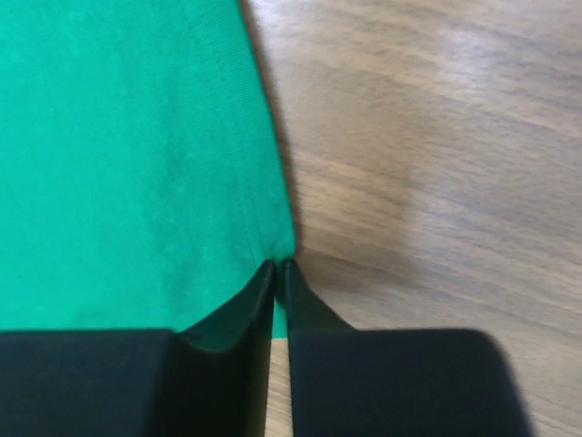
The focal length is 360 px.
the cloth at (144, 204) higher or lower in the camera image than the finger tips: higher
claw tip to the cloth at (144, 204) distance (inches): 2.5
